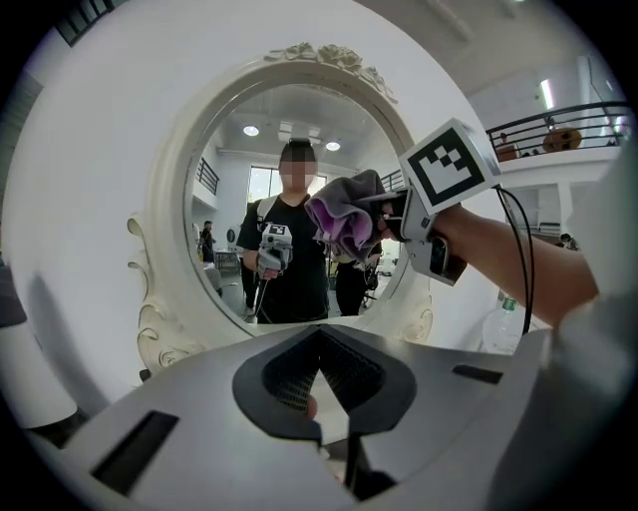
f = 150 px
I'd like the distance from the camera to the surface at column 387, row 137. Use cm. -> The camera is 30.5 centimetres from the surface at column 387, row 137.
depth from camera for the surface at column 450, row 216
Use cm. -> That's 12.7 centimetres.
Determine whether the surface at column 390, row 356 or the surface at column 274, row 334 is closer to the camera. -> That's the surface at column 390, row 356.
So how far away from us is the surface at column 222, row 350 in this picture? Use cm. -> Estimated at 6.4 centimetres.
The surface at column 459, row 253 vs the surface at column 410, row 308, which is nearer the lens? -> The surface at column 459, row 253, I think.
